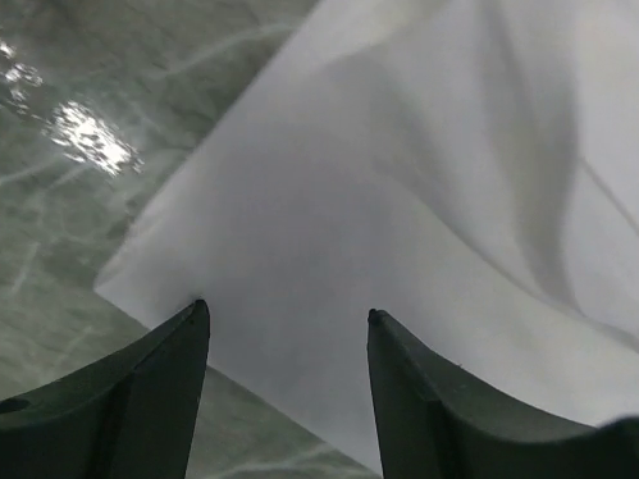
Pixel x=186, y=194 is less than 30 cm from camera, true?
yes
What's the range from the camera to pixel x=217, y=310?
~16.2 cm
What's the camera's distance to pixel x=210, y=108?
~13.9 cm
How distant is pixel x=217, y=310 from pixel x=619, y=243?
~14.0 cm
How far is pixel x=241, y=268 from where the picture was taken?
~15.8 cm
In this picture, how far from the camera is pixel x=361, y=460?
~19.7 cm
